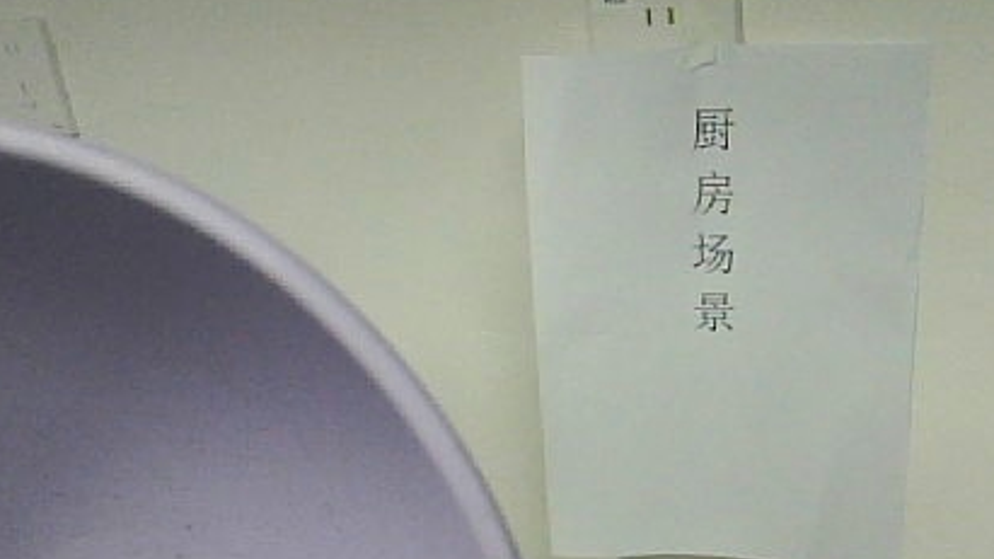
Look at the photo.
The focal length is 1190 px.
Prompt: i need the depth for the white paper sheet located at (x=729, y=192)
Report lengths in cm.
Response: 62.6

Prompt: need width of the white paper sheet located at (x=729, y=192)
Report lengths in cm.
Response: 20.6

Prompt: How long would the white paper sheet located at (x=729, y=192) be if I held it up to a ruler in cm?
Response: 29.3

